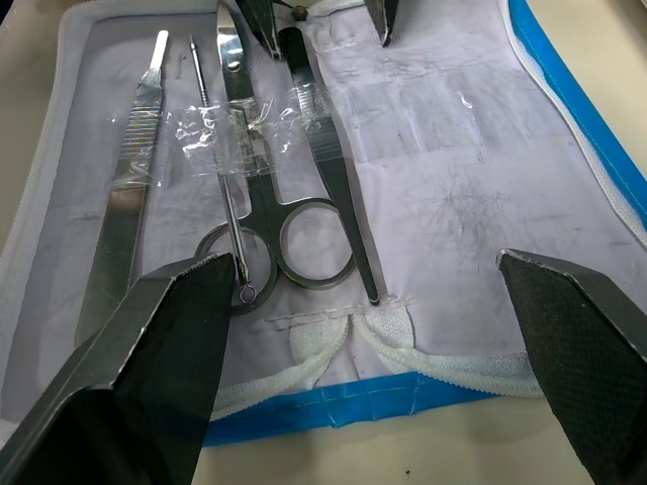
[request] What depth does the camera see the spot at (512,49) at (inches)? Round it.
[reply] 6
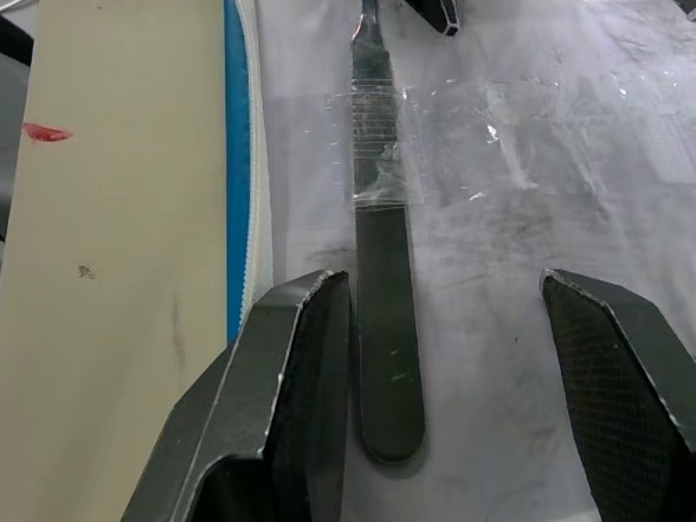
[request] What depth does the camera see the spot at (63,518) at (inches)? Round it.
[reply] 3
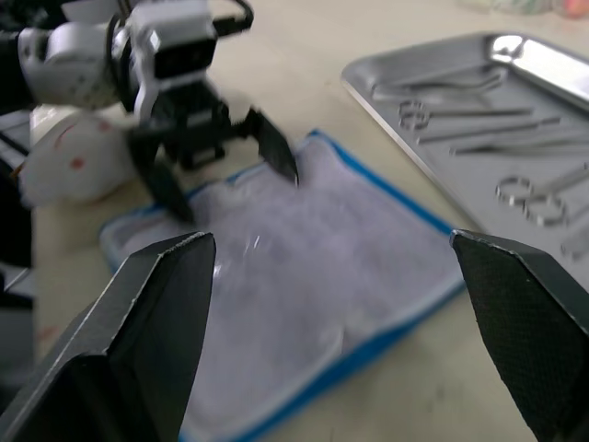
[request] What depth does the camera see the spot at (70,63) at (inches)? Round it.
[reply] 11
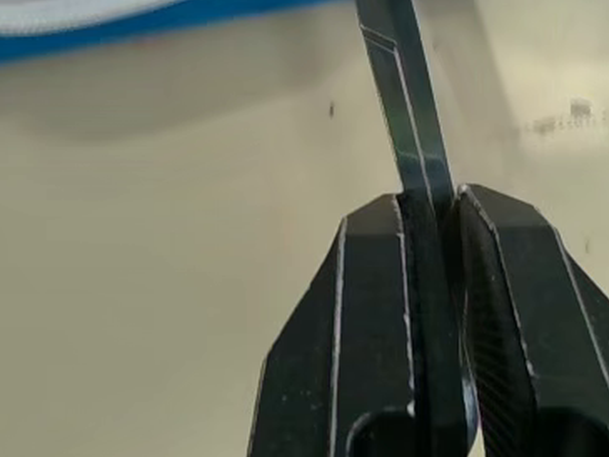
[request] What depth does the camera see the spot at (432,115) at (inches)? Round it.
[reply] 4
